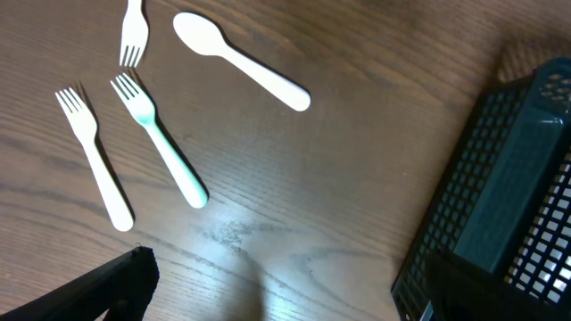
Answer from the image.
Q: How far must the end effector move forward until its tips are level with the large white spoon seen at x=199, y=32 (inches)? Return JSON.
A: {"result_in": 10.1}
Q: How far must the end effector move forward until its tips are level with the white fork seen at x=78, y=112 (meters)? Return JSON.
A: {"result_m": 0.228}
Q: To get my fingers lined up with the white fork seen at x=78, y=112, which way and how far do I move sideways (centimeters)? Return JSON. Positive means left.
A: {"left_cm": 22.5}
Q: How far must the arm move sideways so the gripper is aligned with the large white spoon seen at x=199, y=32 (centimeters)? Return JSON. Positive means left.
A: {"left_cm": 9.1}
